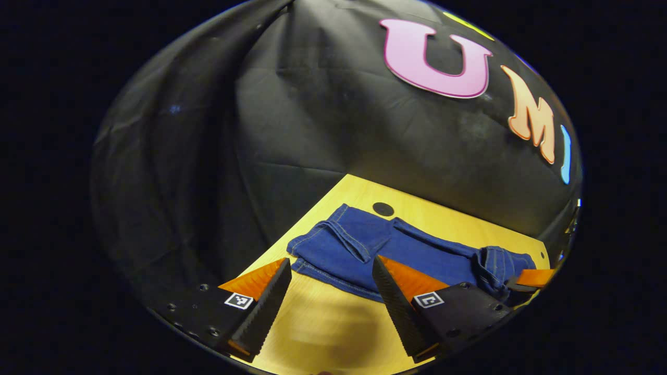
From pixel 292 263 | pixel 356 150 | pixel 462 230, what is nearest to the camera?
pixel 292 263

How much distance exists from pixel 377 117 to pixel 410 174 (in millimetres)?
206

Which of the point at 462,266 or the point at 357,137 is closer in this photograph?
the point at 462,266

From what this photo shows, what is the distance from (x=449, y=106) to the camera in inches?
11.49

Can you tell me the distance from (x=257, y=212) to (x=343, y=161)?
1.428 feet

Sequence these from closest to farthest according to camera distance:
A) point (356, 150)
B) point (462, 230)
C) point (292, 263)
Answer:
point (292, 263)
point (462, 230)
point (356, 150)

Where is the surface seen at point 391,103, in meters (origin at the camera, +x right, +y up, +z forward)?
(0.149, 0.254, 0.359)

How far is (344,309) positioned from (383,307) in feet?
0.17

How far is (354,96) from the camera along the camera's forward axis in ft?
1.26

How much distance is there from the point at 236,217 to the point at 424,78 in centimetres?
80.8

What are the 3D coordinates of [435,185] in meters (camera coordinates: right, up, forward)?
(0.300, 0.017, 0.426)

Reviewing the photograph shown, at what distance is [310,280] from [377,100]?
0.47 meters

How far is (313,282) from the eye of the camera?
0.19m

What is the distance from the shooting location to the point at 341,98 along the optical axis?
397mm

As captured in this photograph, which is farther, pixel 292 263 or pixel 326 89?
pixel 326 89

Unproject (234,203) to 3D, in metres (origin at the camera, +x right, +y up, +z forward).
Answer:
(-0.384, -0.060, 0.565)

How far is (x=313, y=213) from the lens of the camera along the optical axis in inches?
12.92

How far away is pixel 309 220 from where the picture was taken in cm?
30.9

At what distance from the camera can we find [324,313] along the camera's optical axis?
14.8 centimetres

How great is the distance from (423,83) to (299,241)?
1.575ft

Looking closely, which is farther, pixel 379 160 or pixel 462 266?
pixel 379 160

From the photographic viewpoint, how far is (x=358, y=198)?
1.334 feet

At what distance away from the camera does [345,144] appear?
470mm
